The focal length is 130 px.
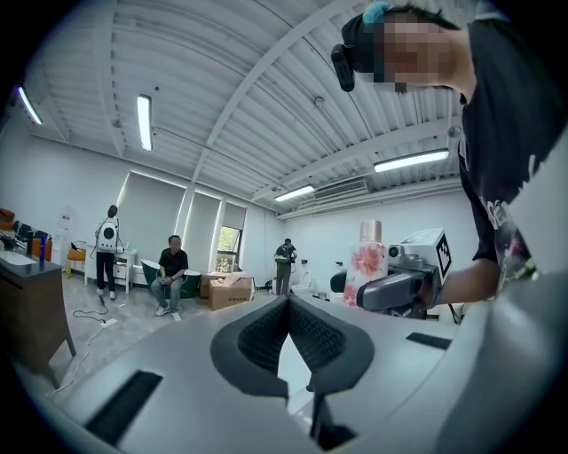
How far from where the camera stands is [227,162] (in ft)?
9.248

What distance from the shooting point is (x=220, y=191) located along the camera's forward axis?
394.6 cm

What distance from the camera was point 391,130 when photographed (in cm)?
150.7

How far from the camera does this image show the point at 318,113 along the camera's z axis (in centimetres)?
152.3

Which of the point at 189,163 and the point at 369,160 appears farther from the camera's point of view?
the point at 189,163

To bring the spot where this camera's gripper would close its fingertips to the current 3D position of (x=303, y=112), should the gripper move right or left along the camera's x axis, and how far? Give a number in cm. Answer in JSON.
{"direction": "right", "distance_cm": 27.2}

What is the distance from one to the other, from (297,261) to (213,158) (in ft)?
13.025

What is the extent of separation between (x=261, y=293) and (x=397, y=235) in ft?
13.664

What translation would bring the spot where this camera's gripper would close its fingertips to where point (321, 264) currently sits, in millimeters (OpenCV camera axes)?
(1133, 1110, 3818)

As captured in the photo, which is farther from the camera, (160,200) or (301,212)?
(301,212)

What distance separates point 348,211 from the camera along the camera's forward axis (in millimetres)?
3688

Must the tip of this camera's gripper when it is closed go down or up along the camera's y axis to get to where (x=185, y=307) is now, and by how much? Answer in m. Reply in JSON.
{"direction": "down", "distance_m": 1.541}

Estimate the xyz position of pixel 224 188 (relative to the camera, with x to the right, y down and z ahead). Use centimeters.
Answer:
(-178.7, -114.0, 370.4)

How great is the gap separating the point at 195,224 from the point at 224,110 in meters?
3.079

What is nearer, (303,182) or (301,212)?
(303,182)

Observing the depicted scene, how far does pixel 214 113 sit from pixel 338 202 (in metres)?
3.328

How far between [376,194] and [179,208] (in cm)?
507.7

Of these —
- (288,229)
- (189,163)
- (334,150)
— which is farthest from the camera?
(288,229)

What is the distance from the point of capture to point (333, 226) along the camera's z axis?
394.3 cm

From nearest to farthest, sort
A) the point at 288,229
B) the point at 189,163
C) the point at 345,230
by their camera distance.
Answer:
the point at 189,163 → the point at 345,230 → the point at 288,229

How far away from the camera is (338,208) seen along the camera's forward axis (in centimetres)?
389.0

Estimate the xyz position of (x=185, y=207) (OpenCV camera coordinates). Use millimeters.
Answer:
(-2750, -547, 3205)

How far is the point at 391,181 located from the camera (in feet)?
8.895

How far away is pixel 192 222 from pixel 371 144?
4493 mm

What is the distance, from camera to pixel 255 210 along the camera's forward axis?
15.534 ft

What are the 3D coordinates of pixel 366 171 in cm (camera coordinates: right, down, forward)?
(170.3, -114.1, 239.7)

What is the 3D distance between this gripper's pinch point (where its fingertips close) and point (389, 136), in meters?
2.616
